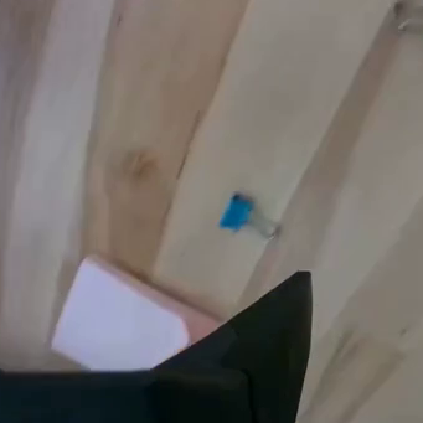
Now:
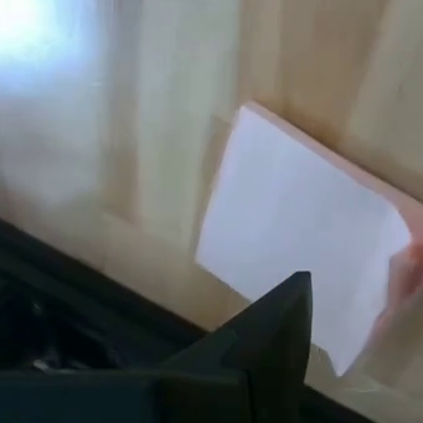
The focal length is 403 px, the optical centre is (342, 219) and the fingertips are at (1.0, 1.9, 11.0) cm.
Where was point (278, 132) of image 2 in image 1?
[109, 277]
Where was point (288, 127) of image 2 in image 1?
[117, 272]
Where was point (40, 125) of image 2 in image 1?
out of view
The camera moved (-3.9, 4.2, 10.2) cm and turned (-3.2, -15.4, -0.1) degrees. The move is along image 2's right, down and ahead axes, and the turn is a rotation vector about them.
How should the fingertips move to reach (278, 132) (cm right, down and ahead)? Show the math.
Match in image 1: (109, 277)
Lens distortion: small
Corrected for the turn = (109, 277) rotated by (3.2, 15.4, 0.1) degrees = (238, 249)
Parallax in y = 249 - 132 = 117 px
Pixels from centre = 249 - 219 = 30 px
Depth = (focal length * move down - pixels from centre * move ahead) / parallax = (403 * 4.2 - 30 * 10.2) / 117 = (1692.6 - 306) / 117 = 1386.6 / 117 = 11.9 cm
Right of the camera = (x - centre x) * depth / focal length = (278 - 342) * 11.9 / 403 = -1.9 cm
Down from the camera = (y - centre y) * depth / focal length = (132 - 219) * 11.9 / 403 = -2.6 cm
From the fingertips = (right, down, depth) - fingertips = (-1.9, -2.6, 11.9) - (1.0, 1.9, 11.0) = (-2.9, -4.5, 0.9) cm
Would closing now pinch that exact spot? no
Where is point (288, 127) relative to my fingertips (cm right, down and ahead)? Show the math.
Match in image 1: (117, 272)
Lens distortion: small
Corrected for the turn = (117, 272) rotated by (3.2, 15.4, 0.1) degrees = (244, 245)
Parallax in y = 245 - 127 = 118 px
Pixels from centre = 245 - 219 = 26 px
Depth = (focal length * move down - pixels from centre * move ahead) / parallax = (403 * 4.2 - 26 * 10.2) / 118 = (1692.6 - 265.2) / 118 = 1427.4 / 118 = 12.1 cm
Right of the camera = (x - centre x) * depth / focal length = (288 - 342) * 12.1 / 403 = -1.6 cm
Down from the camera = (y - centre y) * depth / focal length = (127 - 219) * 12.1 / 403 = -2.8 cm
From the fingertips = (right, down, depth) - fingertips = (-1.6, -2.8, 12.1) - (1.0, 1.9, 11.0) = (-2.6, -4.7, 1.1) cm
Would closing now pinch that exact spot? no
